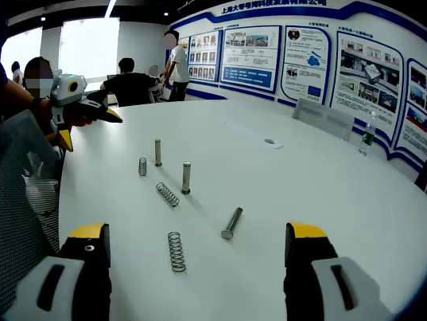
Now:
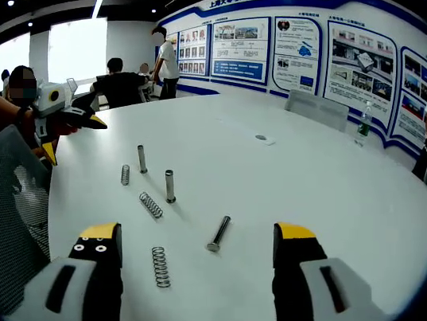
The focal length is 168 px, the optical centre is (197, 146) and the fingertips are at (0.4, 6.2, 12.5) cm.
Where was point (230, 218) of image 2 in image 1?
[242, 210]
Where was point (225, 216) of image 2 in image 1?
[238, 207]
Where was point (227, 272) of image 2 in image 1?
[239, 260]
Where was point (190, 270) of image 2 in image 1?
[204, 256]
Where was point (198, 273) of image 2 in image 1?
[212, 259]
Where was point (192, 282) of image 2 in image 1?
[206, 267]
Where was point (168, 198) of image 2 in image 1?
[183, 190]
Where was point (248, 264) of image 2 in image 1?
[259, 254]
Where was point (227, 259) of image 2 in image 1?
[240, 248]
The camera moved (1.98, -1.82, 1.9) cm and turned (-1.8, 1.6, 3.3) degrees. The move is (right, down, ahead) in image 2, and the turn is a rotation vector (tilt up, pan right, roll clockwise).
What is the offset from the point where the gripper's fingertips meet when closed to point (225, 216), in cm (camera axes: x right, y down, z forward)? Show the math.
In image 1: (238, 207)
Lens distortion: small
With the camera's turn undone = (238, 207) rotated by (1.8, -1.6, -3.3) degrees = (236, 198)
Parallax in y = 198 − 216 = -18 px
Pixels from centre = 198 − 146 = 52 px
Depth = (focal length × move down − pixels from centre × move ahead) ÷ parallax = (168 × (-1.82) − 52 × 1.9) ÷ (-18) = (-305.76 − 98.8) ÷ (-18) = -404.56 ÷ (-18) = 22.5 cm
Right of the camera ≈ 4.0 cm
Down from the camera ≈ 10.0 cm
From the fingertips = (right, down, depth) − fingertips = (4.0, 10.0, 22.5) − (0.4, 6.2, 12.5) = (3.6, 3.8, 10.0) cm
Between the fingers? no
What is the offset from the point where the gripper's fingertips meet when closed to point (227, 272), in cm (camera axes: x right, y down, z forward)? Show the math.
In image 1: (239, 260)
Lens distortion: too large to triangulate
Depth by eye ≈ 15.6 cm
Right of the camera ≈ 3.5 cm
Down from the camera ≈ 14.9 cm
From the fingertips = (right, down, depth) − fingertips = (3.5, 14.9, 15.6) − (0.4, 6.2, 12.5) = (3.1, 8.7, 3.1) cm
Between the fingers? no
